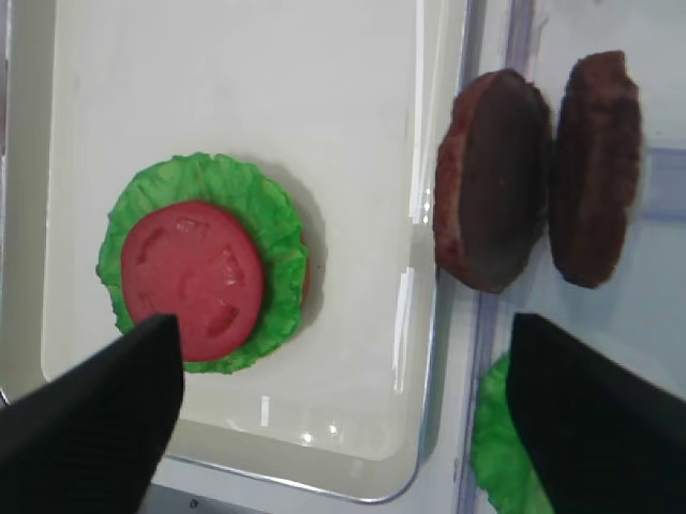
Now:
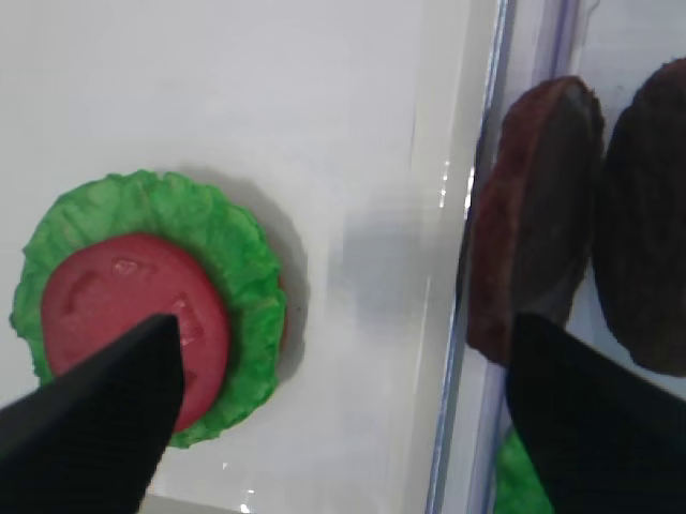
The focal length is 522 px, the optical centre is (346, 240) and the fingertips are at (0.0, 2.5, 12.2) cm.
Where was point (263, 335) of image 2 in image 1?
[289, 280]
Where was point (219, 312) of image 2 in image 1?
[255, 260]
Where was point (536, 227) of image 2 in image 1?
[480, 173]
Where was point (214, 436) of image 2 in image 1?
[251, 363]
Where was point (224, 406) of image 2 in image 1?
[259, 339]
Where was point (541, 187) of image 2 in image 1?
[483, 145]
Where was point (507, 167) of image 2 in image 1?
[455, 128]
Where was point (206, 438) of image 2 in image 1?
[245, 366]
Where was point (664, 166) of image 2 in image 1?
[578, 131]
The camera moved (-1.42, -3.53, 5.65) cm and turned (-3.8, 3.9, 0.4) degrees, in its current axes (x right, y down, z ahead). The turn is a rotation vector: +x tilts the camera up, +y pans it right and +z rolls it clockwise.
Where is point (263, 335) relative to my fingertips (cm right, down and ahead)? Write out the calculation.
Same point in image 1: (289, 280)
Lens distortion: small
With the camera's turn undone = (289, 280) rotated by (3.8, -3.9, -0.4) degrees = (253, 246)
Shift in y = 246 - 335 = -89 px
Pixels from centre = 246 - 240 = 6 px
Depth = (focal length * move down - pixels from centre * move ahead) / shift = (522 * (-3.53) - 6 * 5.65) / (-89) = (-1842.66 - 33.9) / (-89) = -1876.56 / (-89) = 21.1 cm
Right of the camera = (x - centre x) * depth / focal length = (263 - 346) * 21.1 / 522 = -3.4 cm
Down from the camera = (y - centre y) * depth / focal length = (335 - 240) * 21.1 / 522 = 3.8 cm
From the fingertips = (right, down, depth) - fingertips = (-3.4, 3.8, 21.1) - (0.0, 2.5, 12.2) = (-3.4, 1.3, 8.9) cm
If I closed now, would that point be between the fingertips? no
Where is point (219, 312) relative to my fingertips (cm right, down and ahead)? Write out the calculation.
Same point in image 1: (255, 260)
Lens distortion: small
With the camera's turn undone = (255, 260) rotated by (3.8, -3.9, -0.4) degrees = (218, 226)
Shift in y = 226 - 312 = -86 px
Pixels from centre = 226 - 240 = -14 px
Depth = (focal length * move down - pixels from centre * move ahead) / shift = (522 * (-3.53) - (-14) * 5.65) / (-86) = (-1842.66 - (-79.1)) / (-86) = -1763.56 / (-86) = 20.5 cm
Right of the camera = (x - centre x) * depth / focal length = (219 - 346) * 20.5 / 522 = -5.0 cm
Down from the camera = (y - centre y) * depth / focal length = (312 - 240) * 20.5 / 522 = 2.8 cm
From the fingertips = (right, down, depth) - fingertips = (-5.0, 2.8, 20.5) - (0.0, 2.5, 12.2) = (-5.0, 0.3, 8.3) cm
If I closed now, would that point be between the fingertips? no
